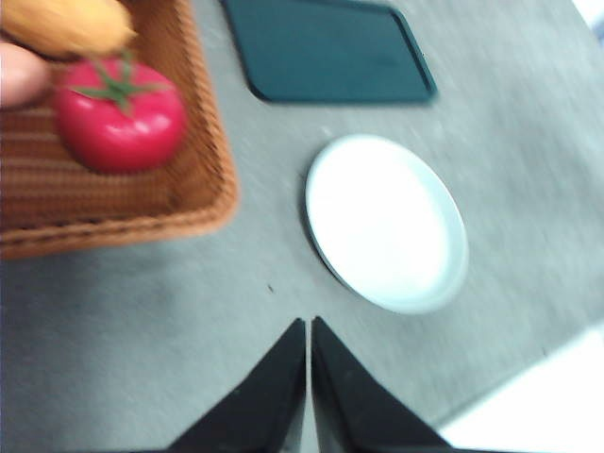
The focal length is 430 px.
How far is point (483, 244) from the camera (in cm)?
49.5
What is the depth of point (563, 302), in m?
0.52
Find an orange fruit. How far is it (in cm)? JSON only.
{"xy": [71, 23], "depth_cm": 30.0}
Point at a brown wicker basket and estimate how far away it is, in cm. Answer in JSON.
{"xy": [203, 160], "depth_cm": 31.8}
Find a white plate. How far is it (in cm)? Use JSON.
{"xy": [387, 222], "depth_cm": 43.6}
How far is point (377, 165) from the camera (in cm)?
45.9
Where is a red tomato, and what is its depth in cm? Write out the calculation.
Location: (118, 125)
Endpoints: (56, 127), (182, 103)
Size in pixels = √((182 - 56)² + (127 - 103)²) = 128 px
Physical size ≈ 8.1 cm
Depth = focal length · physical size / size in pixels = 430 · 8.1 / 128 = 27.2 cm
